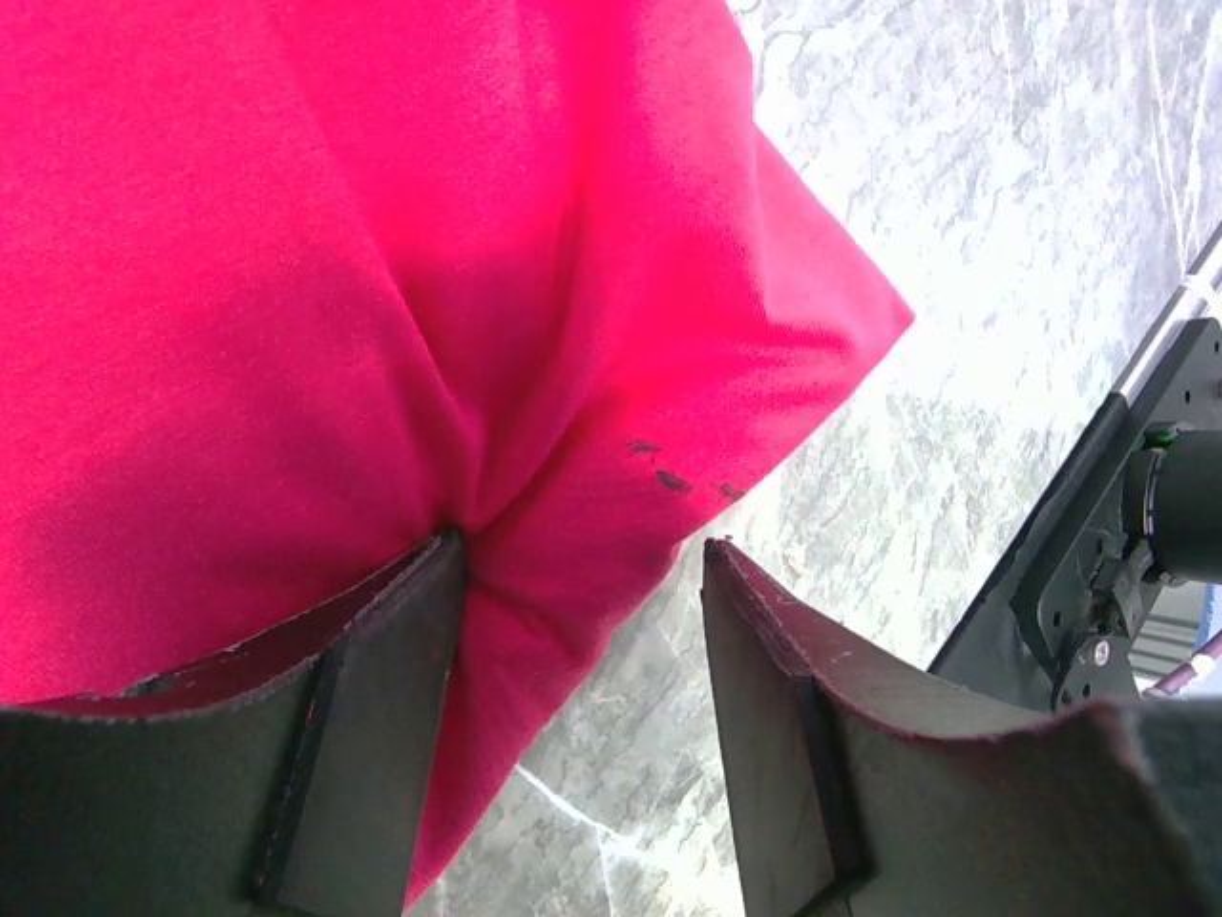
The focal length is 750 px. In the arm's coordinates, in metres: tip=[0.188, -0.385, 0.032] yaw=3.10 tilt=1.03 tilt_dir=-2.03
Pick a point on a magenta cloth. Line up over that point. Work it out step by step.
Magenta cloth: at (285, 247)
Where the gripper would land: (578, 552)
Error right in the picture ≈ -0.056 m
Error up in the picture ≈ 0.050 m
Picture right, in the arm's axes = (cos(yaw), sin(yaw)) = (cos(3.10), sin(3.10)) = (-0.999, 0.042)
Picture up, in the arm's axes = (-sin(yaw), cos(yaw)) = (-0.042, -0.999)
Move = error right × picture right + error up × picture up = -0.056 × (-0.999, 0.042) + 0.050 × (-0.042, -0.999) = (0.054, -0.052) m
New position = tip + move = (0.188, -0.385) + (0.054, -0.052) = (0.242, -0.437) m
Distance to move = √(0.054² + (-0.052)²) = 0.075 m
Lined up already (within 0.02 m)? 0.075 ≥ 0.02, so no
